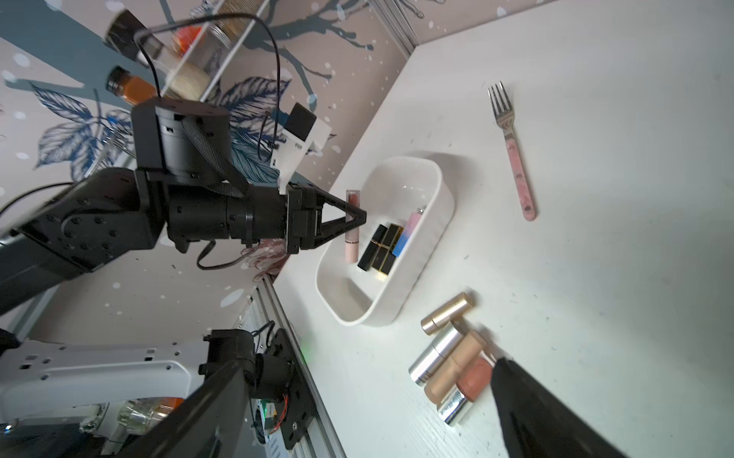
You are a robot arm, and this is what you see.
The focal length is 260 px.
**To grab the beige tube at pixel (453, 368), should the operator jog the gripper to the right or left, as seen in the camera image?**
Right

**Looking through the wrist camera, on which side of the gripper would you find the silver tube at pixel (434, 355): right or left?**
Right

